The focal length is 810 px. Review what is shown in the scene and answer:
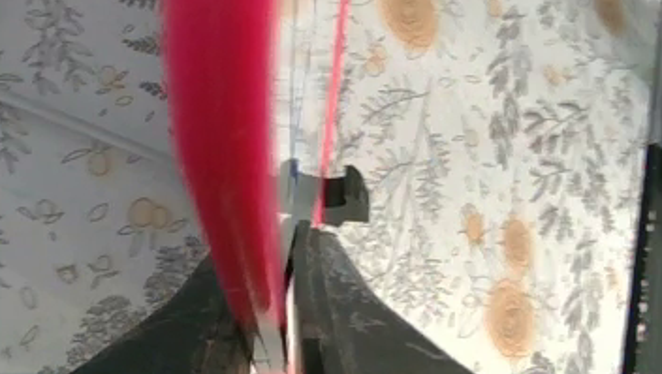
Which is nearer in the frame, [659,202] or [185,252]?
[185,252]

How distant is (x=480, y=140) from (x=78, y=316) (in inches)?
9.84

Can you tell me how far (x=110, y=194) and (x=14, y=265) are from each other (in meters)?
0.043

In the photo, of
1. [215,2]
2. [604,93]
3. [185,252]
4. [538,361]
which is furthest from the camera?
[604,93]

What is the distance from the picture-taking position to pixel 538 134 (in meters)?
0.485

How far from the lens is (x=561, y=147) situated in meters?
0.500

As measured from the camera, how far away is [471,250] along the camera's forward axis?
1.391 feet

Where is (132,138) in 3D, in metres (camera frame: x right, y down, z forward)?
(-0.074, -0.018, 0.298)

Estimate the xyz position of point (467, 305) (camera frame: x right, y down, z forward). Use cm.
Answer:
(6.8, 5.9, 41.3)

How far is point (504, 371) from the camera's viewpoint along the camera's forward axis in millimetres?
425

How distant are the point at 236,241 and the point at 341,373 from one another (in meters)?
0.017

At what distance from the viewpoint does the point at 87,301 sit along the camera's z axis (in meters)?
0.277

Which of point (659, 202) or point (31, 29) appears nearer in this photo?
point (31, 29)

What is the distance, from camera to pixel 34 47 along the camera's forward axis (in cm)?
27.7

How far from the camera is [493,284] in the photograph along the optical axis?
0.430 meters

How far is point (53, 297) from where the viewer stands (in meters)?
0.268

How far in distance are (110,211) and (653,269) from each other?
0.392m

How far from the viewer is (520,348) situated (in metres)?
0.438

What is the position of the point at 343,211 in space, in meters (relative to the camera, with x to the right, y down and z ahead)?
(0.004, 0.009, 0.325)

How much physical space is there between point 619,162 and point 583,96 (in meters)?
0.053

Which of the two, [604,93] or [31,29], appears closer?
[31,29]

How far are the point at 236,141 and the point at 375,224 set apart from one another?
0.312m

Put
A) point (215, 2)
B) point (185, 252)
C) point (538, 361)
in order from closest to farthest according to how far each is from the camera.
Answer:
point (215, 2) → point (185, 252) → point (538, 361)
